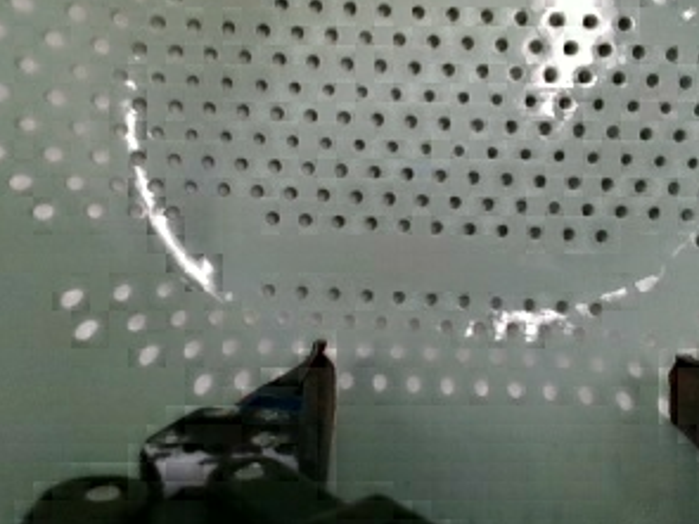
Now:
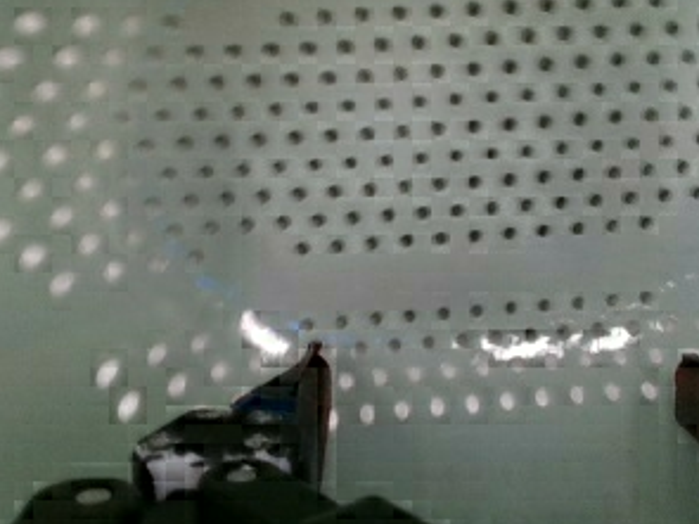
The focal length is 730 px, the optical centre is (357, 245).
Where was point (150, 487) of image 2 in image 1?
on the gripper
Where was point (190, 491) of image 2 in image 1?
on the gripper
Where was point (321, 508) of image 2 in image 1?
on the gripper
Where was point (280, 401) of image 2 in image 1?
on the gripper
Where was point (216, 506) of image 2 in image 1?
on the gripper
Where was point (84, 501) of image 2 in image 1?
on the gripper
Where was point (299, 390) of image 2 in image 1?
on the gripper
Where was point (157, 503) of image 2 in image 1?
on the gripper
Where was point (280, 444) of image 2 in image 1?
on the gripper
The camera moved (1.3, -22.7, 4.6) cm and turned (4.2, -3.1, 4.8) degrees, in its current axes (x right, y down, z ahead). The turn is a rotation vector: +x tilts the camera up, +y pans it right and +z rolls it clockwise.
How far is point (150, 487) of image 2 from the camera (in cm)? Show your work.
Match in image 1: it moves with the camera, so can't triangulate
Depth: about 10.6 cm
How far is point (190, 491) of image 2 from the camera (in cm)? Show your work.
Match in image 1: it moves with the camera, so can't triangulate
Depth: about 10.5 cm
